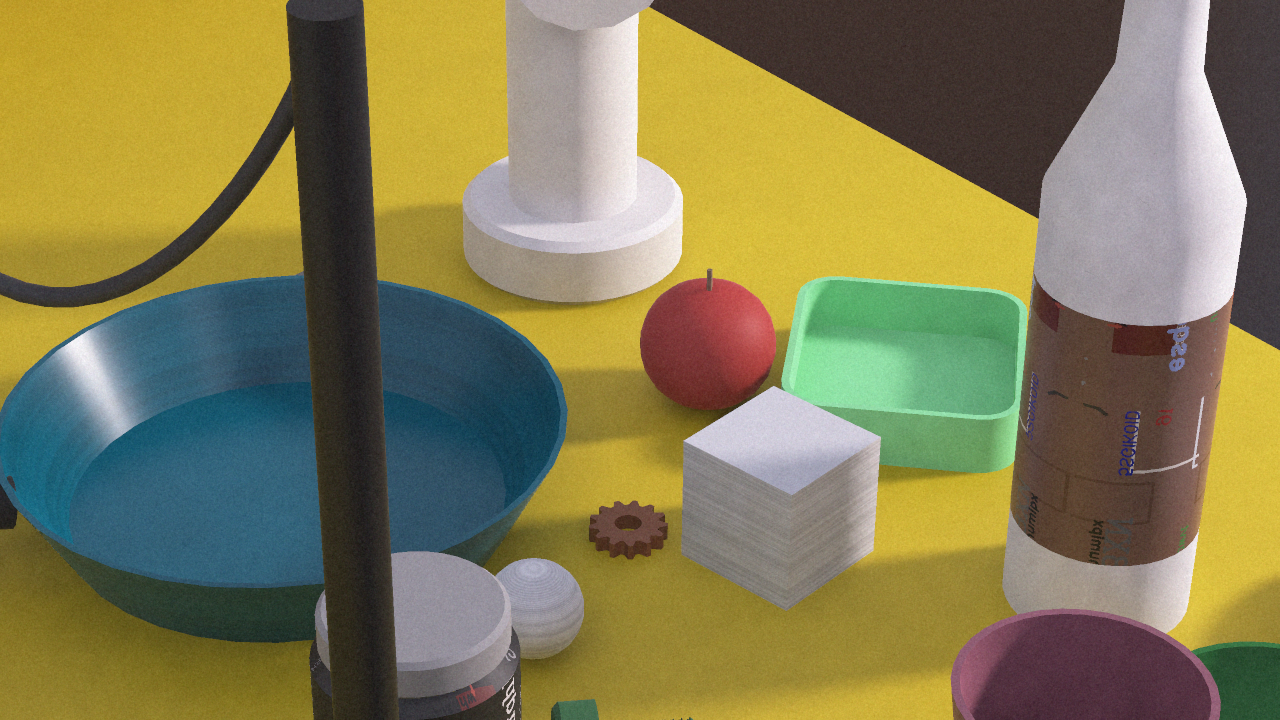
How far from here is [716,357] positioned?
1.175 m

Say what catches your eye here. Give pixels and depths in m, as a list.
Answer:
- ball [542,606]: 1.030 m
- jar [440,643]: 0.873 m

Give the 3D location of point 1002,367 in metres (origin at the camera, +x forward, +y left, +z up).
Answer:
(1.238, -0.169, -0.003)

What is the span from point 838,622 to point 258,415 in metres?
0.290

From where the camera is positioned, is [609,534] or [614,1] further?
[614,1]

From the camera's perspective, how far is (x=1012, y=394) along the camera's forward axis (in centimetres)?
121.8

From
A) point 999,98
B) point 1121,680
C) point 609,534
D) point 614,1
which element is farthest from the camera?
point 999,98

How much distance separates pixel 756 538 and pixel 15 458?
12.22 inches

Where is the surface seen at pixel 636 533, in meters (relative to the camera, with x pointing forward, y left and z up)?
(1.116, 0.001, -0.073)

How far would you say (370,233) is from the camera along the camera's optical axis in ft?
2.307

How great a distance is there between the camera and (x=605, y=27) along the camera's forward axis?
123.7 centimetres

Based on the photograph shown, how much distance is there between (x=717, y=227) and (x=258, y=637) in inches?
15.62

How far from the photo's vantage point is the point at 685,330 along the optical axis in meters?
1.177

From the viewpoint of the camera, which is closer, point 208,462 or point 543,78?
point 208,462

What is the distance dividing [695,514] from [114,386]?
27.5 centimetres

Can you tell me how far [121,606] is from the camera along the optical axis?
107.2cm

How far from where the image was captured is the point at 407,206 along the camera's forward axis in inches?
54.04

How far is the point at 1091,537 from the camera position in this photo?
1038mm
